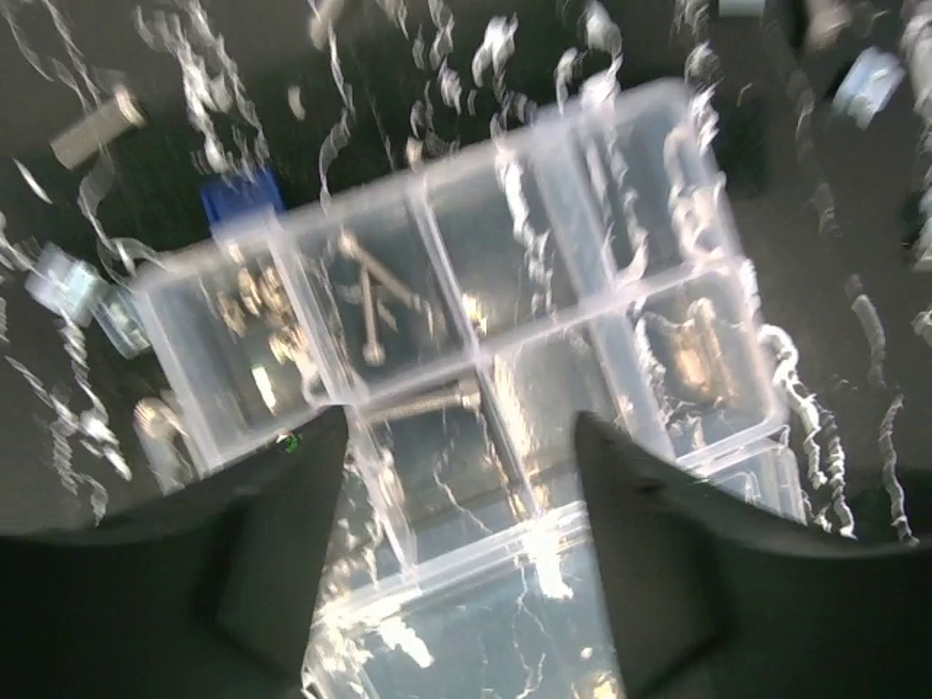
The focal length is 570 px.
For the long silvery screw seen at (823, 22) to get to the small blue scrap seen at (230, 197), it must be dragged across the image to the left.
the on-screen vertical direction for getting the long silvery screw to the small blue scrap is down
